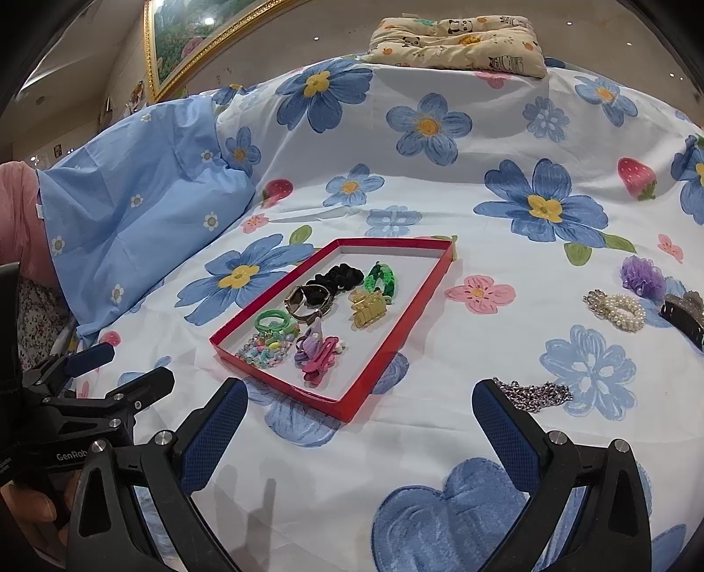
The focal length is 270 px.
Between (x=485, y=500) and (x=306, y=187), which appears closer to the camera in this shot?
(x=485, y=500)

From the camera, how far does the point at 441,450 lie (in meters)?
0.15

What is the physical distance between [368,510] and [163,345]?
1.183ft

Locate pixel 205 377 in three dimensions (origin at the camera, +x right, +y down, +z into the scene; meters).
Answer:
(-0.158, 0.079, 0.241)

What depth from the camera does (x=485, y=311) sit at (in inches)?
10.67

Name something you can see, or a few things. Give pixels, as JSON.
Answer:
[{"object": "silver chain", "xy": [535, 394]}]

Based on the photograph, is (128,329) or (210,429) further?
(128,329)

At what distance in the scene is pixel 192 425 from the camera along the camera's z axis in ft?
0.23

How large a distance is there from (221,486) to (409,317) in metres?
0.23

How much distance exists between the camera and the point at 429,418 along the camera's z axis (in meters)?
0.18

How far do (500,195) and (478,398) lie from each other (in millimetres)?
506

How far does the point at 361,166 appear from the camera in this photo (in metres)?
0.59

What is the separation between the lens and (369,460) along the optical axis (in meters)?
0.16

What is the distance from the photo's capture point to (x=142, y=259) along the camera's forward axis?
49.7cm

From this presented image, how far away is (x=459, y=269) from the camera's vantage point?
1.141ft

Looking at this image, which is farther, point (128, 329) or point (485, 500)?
point (128, 329)

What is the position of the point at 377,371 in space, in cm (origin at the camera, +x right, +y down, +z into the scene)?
(1.7, 5.9, 22.3)

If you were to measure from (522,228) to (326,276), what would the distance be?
335 millimetres
